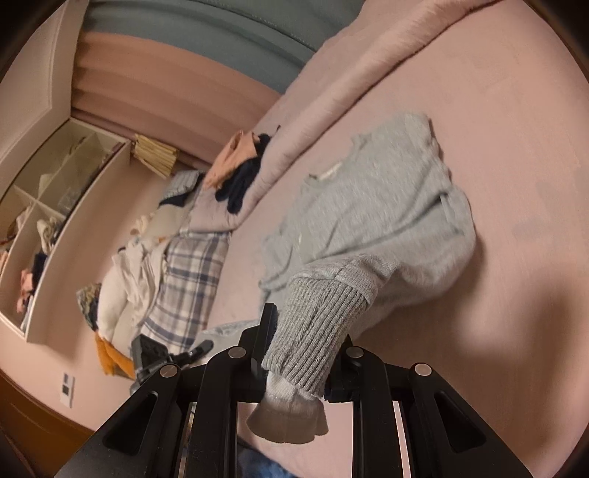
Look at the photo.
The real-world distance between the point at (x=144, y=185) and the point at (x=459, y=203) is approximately one hundred eighty-three centimetres.
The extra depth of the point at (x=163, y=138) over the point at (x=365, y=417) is one hundred twenty-four centimetres.
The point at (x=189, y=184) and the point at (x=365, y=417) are one hundred forty-eight centimetres apart.
